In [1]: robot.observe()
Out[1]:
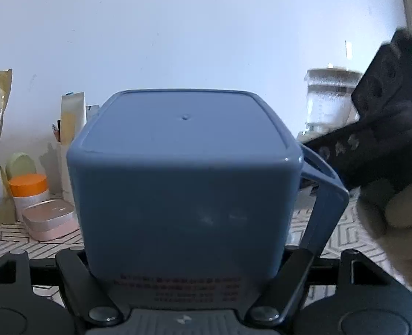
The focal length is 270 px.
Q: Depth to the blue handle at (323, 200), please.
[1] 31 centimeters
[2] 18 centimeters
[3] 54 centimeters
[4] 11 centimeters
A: [4] 11 centimeters
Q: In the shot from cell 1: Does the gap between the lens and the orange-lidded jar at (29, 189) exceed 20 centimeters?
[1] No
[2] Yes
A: [2] Yes
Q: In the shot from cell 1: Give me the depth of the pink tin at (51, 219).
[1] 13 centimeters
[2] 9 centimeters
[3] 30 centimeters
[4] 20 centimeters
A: [3] 30 centimeters
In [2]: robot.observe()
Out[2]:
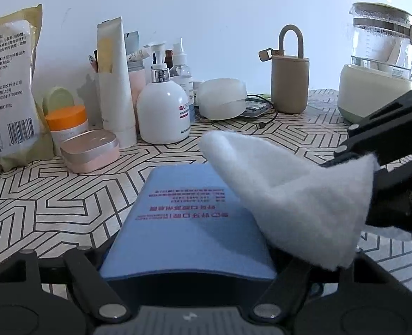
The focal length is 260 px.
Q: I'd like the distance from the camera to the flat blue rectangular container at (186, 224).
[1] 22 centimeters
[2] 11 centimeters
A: [2] 11 centimeters
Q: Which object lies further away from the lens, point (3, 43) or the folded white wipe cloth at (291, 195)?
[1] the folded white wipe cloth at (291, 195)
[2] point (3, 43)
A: [2] point (3, 43)
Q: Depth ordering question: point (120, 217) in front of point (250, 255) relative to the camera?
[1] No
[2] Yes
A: [1] No
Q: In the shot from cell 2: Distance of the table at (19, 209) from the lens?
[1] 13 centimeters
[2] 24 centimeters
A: [2] 24 centimeters
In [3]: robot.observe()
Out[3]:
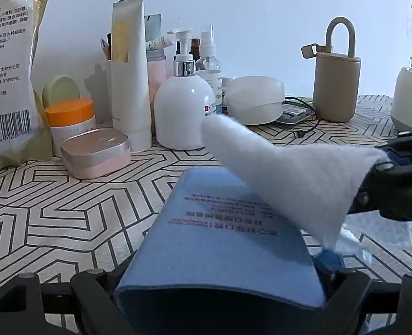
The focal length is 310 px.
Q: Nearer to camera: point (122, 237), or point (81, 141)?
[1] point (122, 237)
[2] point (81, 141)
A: [1] point (122, 237)
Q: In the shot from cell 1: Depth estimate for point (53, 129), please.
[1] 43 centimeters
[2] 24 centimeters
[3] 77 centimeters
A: [1] 43 centimeters
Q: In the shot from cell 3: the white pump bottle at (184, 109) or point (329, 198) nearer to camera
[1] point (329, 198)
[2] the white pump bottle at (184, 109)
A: [1] point (329, 198)
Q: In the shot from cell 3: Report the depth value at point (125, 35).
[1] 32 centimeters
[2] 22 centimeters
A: [1] 32 centimeters
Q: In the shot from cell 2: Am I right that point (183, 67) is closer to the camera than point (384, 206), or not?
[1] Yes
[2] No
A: [2] No
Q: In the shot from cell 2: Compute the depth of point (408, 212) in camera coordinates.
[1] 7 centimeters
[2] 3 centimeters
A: [1] 7 centimeters
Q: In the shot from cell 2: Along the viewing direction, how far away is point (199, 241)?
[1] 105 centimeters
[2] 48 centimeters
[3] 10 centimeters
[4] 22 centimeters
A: [3] 10 centimeters
